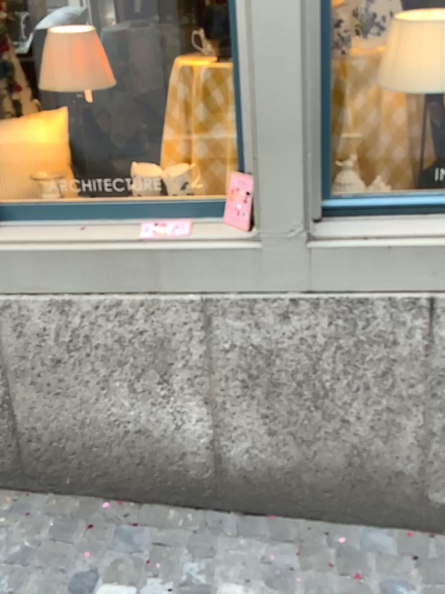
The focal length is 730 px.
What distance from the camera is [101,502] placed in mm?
2313

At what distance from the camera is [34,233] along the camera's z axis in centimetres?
212

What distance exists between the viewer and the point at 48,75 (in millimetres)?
2036

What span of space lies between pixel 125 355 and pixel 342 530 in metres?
0.84

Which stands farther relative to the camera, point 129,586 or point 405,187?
point 405,187

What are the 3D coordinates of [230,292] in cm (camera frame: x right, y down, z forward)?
(2, -1, 204)

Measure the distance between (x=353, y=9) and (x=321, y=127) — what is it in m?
0.74

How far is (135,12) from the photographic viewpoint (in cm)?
336

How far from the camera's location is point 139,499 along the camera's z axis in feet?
7.61

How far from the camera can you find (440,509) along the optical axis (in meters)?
2.21

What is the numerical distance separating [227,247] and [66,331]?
21.5 inches

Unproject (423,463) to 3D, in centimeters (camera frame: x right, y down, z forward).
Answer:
(59, 49, 216)

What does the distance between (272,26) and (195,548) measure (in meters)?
1.45

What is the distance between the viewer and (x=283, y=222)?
195 centimetres

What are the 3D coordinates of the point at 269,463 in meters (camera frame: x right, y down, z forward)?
(0.14, 0.51, 2.23)

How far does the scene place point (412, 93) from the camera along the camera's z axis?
200 centimetres

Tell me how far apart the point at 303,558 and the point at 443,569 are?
1.31 feet

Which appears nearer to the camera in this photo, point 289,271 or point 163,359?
point 289,271

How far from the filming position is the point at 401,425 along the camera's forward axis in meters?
2.12

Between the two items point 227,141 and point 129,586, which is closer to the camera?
point 129,586

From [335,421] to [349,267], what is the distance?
476 mm
